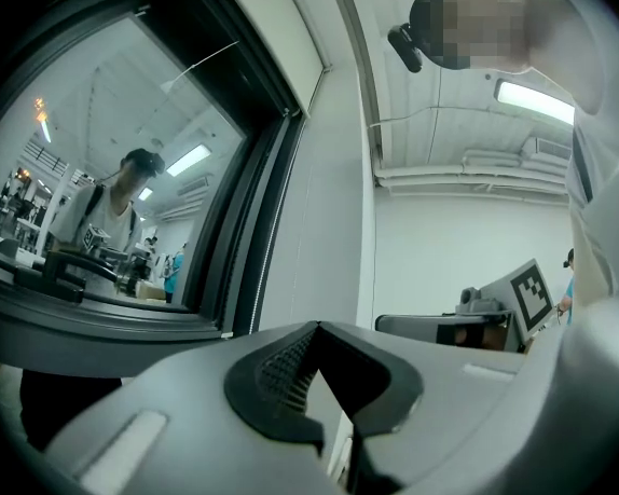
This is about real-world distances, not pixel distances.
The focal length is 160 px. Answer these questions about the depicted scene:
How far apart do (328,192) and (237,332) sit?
16.53 inches

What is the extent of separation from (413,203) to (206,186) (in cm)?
327.9

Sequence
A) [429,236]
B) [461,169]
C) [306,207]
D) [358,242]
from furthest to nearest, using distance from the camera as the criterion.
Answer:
[429,236] > [461,169] > [306,207] > [358,242]

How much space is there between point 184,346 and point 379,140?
214.6 centimetres

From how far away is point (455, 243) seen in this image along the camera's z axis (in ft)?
4.971

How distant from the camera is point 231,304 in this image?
34.9 centimetres

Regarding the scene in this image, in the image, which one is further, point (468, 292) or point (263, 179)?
point (263, 179)

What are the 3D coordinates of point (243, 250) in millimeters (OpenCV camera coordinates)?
(-160, 8, 381)

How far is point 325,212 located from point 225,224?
26.2cm

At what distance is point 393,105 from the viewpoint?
1119mm

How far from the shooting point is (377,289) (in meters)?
1.731

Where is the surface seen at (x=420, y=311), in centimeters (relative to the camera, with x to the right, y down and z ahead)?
(120.7, 71.2, 150.4)

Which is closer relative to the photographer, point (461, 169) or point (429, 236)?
point (461, 169)

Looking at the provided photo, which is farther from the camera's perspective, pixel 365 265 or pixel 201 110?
pixel 201 110

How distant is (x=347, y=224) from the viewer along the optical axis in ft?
1.189

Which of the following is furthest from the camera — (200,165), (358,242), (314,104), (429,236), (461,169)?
(200,165)

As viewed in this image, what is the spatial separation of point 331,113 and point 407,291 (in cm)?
179.2

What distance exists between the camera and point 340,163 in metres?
0.431

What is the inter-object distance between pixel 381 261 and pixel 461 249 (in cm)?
100.3

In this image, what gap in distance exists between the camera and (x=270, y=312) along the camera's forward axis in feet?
1.231

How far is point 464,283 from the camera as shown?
138.8cm

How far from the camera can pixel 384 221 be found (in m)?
1.899

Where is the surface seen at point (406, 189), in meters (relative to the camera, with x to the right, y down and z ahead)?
(1.201, -0.732, 1.771)
